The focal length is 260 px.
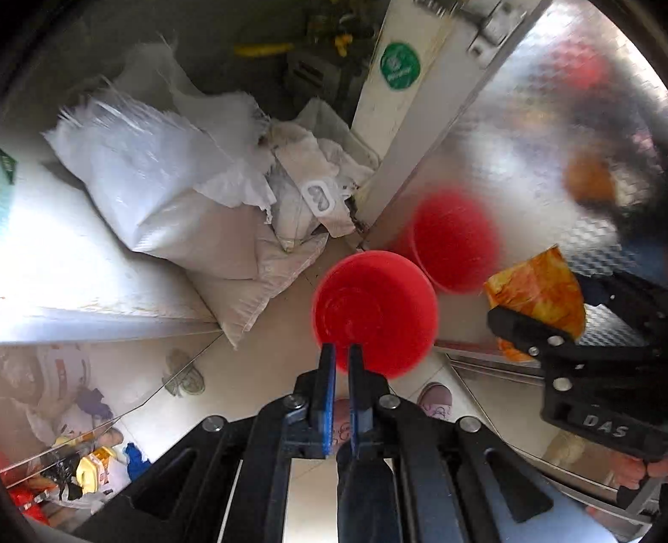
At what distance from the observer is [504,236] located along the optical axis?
230 millimetres

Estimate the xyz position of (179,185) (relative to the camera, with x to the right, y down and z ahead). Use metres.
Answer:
(-0.138, -0.078, 0.194)

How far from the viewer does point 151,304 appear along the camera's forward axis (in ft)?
0.821

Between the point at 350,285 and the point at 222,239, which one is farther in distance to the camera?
the point at 350,285

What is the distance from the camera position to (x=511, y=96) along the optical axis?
0.399 ft

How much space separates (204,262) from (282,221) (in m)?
0.169

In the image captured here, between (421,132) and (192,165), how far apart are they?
0.214m

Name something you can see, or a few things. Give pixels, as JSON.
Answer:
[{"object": "packet", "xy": [536, 293]}, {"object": "brushed steel panel", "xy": [549, 144]}]

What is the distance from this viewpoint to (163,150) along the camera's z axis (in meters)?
0.166

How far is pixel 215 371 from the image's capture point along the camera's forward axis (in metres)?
0.588

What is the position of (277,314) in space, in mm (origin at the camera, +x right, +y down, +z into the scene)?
(-141, 106, 637)

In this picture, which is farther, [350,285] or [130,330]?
[350,285]

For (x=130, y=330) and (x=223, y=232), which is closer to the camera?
(x=130, y=330)

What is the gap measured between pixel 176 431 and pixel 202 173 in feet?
2.351

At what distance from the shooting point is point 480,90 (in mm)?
139

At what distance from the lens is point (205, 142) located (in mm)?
188

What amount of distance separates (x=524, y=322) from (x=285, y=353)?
1.947 feet

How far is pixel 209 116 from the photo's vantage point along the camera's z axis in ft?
0.638
